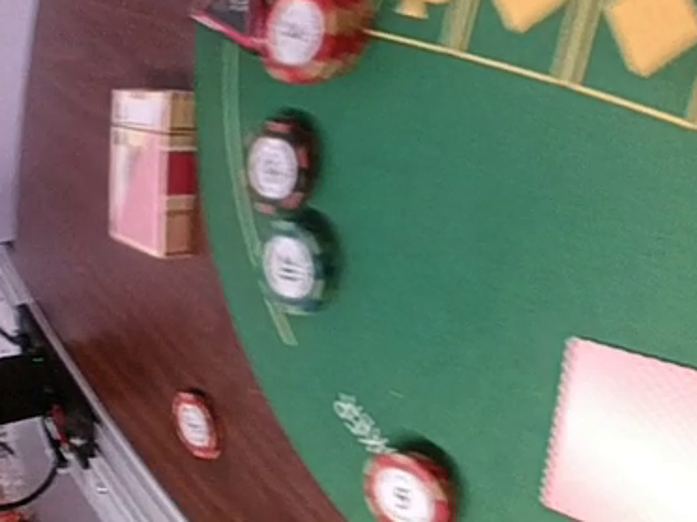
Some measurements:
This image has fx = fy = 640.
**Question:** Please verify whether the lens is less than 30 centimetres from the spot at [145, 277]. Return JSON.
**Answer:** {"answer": false}

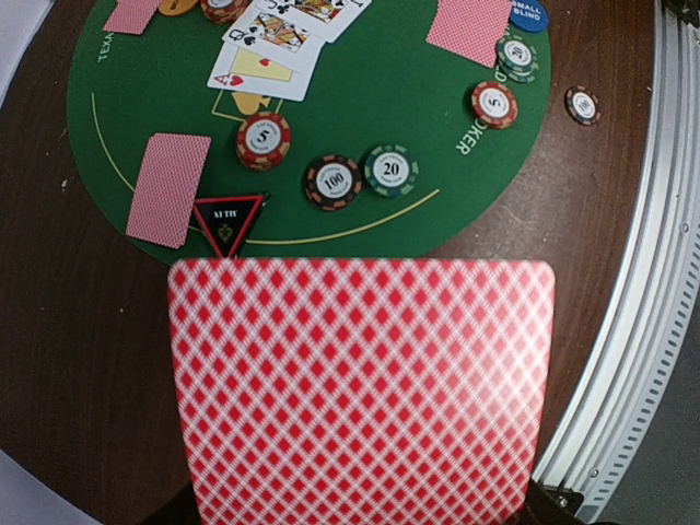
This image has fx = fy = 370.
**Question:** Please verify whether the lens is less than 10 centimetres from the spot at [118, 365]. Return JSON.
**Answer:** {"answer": false}

